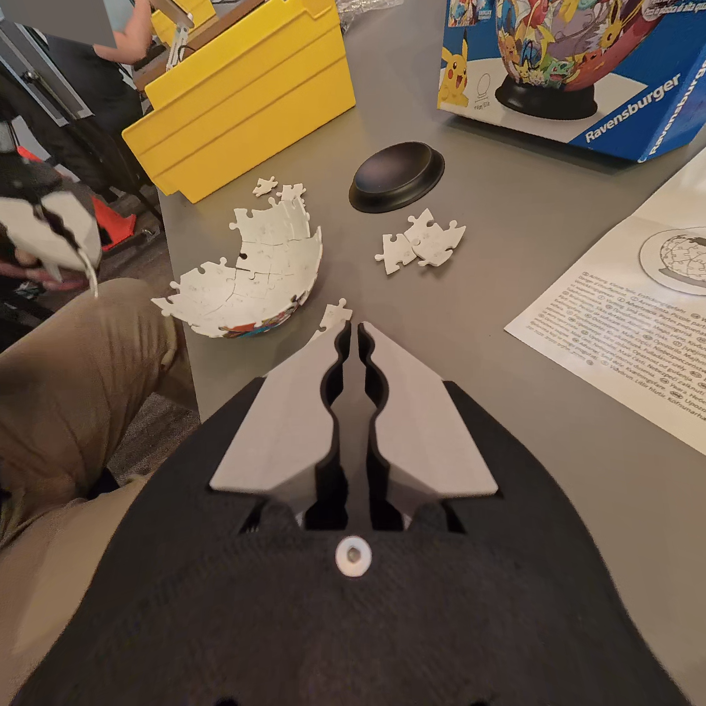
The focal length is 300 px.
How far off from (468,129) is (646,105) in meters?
0.147

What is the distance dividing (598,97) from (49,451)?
1.789 ft

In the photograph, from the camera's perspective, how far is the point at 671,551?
0.348 feet

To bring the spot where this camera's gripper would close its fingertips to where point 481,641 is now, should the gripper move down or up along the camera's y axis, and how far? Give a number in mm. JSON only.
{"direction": "down", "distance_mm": 55}

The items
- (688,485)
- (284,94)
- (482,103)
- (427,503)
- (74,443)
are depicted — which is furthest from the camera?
(284,94)

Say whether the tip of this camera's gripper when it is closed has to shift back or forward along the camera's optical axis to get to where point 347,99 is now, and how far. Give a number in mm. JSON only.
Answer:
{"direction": "forward", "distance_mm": 231}

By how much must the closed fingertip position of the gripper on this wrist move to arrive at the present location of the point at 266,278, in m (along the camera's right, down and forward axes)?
(-0.074, -0.048, 0.099)

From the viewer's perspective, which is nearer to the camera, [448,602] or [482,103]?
[448,602]

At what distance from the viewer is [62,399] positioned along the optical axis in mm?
323

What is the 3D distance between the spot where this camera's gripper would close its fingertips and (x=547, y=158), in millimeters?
208

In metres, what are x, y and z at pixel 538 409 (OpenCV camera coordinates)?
(0.090, 0.027, 0.143)

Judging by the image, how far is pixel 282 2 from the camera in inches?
17.03

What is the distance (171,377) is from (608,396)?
506 mm

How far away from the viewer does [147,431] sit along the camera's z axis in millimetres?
1243

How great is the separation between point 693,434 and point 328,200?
0.311 metres

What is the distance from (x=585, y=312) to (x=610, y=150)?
0.113m

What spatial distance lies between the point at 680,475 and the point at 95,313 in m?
0.521

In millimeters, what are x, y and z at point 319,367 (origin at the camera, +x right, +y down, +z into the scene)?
(-11, 5, 100)

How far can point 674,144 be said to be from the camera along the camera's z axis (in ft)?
0.585

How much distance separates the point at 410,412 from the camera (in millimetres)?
83

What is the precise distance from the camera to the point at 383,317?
0.674 ft

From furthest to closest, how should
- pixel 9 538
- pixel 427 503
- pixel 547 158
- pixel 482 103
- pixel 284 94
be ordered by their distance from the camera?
1. pixel 284 94
2. pixel 9 538
3. pixel 482 103
4. pixel 547 158
5. pixel 427 503

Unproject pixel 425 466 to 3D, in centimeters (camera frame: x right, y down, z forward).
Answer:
(1.7, 2.6, 6.9)

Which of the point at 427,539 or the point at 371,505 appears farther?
the point at 371,505

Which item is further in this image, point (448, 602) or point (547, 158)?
point (547, 158)

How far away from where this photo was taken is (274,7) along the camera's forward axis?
433 millimetres

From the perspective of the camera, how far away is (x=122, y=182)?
163.2 cm
